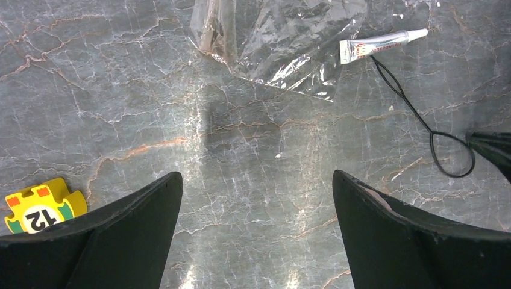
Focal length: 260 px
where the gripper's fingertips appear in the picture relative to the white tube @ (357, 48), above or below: Below.
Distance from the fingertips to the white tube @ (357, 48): 0.14m.
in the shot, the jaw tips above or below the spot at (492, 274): Above.
